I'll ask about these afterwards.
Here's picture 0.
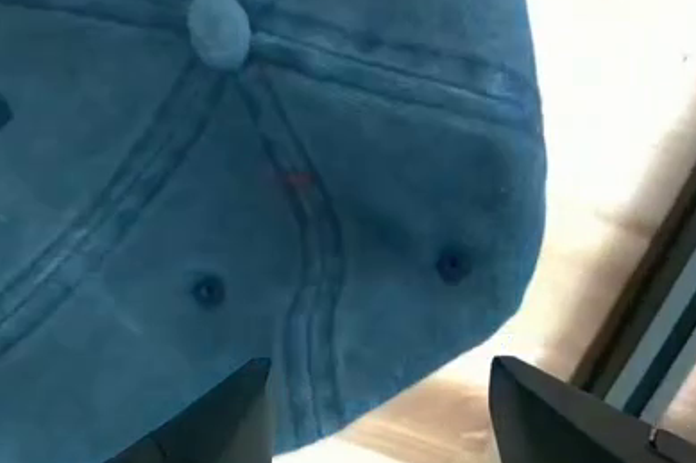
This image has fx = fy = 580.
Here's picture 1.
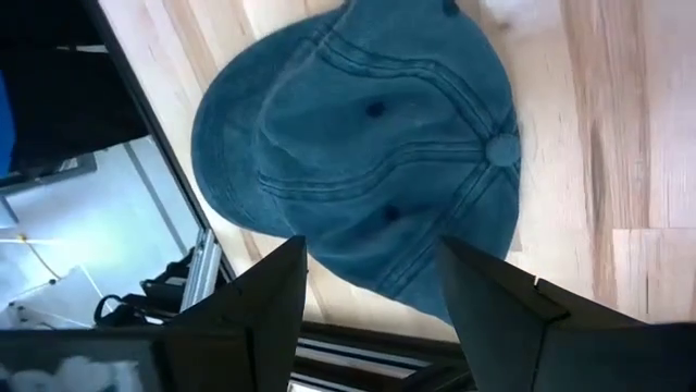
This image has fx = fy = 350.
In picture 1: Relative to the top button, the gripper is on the left.
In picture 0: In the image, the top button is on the left.
